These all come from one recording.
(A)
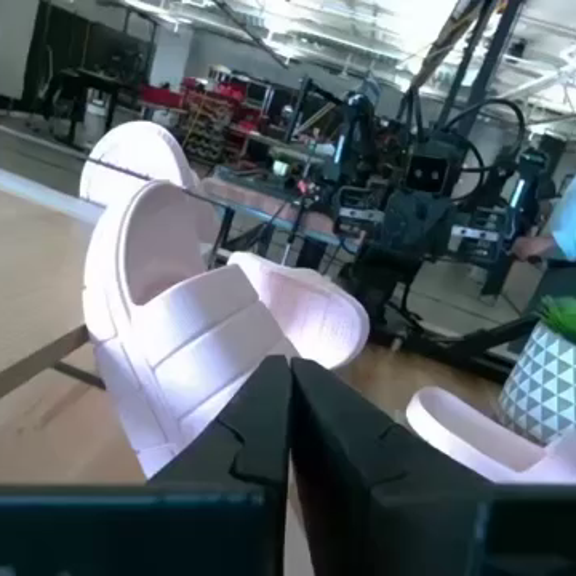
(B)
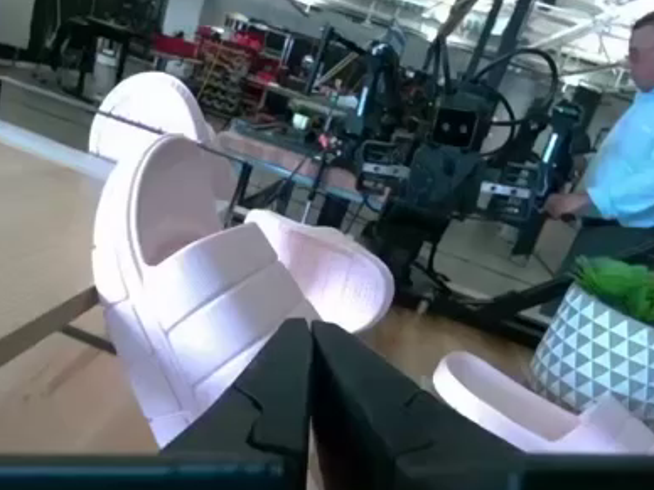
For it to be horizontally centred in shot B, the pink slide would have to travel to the right.
